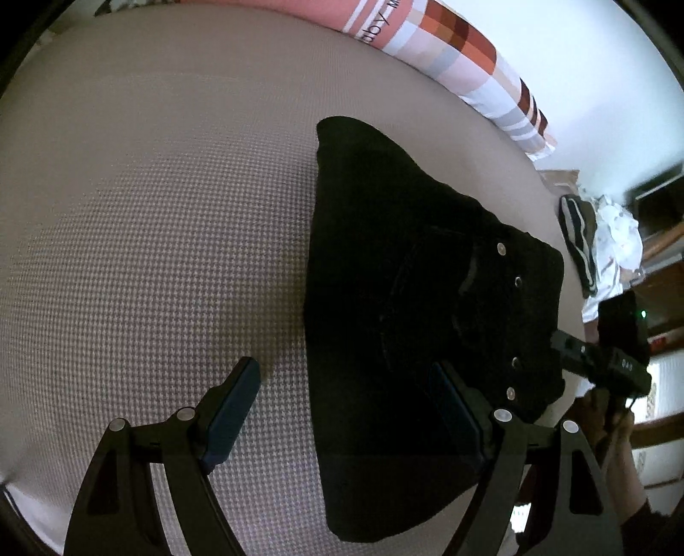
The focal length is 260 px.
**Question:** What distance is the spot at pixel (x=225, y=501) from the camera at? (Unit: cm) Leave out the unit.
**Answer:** 9.0

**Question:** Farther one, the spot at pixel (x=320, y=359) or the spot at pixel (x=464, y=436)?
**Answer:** spot at pixel (x=320, y=359)

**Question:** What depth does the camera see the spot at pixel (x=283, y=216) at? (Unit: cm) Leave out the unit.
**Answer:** 14.8

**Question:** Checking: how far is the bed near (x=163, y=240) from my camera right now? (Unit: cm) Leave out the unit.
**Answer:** 11.2

